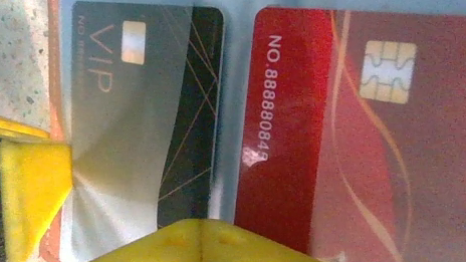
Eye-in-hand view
On the horizontal interval spanning the centers of the red card near (x=356, y=151) and the black VIP card near (x=145, y=90), which end, left or right, is the red card near (x=356, y=151) at? Answer in JSON.
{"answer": "right"}
A curtain drawn sideways across the camera's view hides the red card near (x=356, y=151) sooner than the black VIP card near (x=145, y=90). Was it drawn from the left or right? Answer in JSON.
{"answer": "right"}
